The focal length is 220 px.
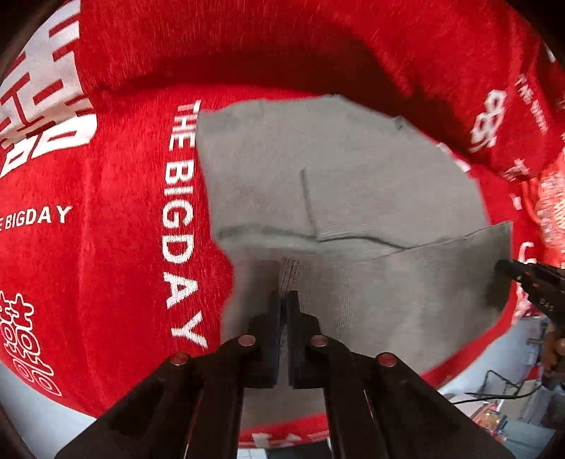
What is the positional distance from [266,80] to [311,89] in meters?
0.074

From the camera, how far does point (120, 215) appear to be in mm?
196

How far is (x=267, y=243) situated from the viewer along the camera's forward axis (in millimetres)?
192

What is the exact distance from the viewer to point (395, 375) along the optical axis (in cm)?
5.8

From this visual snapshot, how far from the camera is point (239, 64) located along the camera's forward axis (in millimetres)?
225

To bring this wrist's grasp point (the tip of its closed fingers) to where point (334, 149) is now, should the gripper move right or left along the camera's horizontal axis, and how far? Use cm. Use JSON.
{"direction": "right", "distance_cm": 6.0}

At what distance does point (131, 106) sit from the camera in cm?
21.8

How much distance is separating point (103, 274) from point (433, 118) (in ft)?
1.914

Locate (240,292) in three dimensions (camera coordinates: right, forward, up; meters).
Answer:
(-0.037, 0.174, -0.044)

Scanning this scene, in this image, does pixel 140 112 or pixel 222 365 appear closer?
pixel 222 365

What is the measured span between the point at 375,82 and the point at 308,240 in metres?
0.285

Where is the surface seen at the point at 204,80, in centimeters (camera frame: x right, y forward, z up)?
(-11.8, 24.1, 23.5)

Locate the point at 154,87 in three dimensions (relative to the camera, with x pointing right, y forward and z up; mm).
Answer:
(-201, 229, 236)

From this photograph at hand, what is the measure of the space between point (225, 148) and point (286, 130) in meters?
0.077

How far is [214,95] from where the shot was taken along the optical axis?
247mm

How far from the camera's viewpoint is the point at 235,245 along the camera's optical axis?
0.629 feet

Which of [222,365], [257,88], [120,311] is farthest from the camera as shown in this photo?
[257,88]

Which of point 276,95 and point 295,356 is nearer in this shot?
point 295,356

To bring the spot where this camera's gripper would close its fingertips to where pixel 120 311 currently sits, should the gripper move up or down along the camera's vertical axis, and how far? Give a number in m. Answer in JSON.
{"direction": "down", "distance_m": 0.043}

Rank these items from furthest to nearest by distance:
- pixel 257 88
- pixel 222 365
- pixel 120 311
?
pixel 257 88 → pixel 120 311 → pixel 222 365

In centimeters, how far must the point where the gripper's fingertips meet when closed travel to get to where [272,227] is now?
8.1

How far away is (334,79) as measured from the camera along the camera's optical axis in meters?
0.263

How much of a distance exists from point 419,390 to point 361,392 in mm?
21

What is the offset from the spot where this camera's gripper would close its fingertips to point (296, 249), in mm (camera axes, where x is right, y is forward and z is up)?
(10, 61, 27)

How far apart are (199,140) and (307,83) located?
19.3 cm

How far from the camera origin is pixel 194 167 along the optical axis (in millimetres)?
222
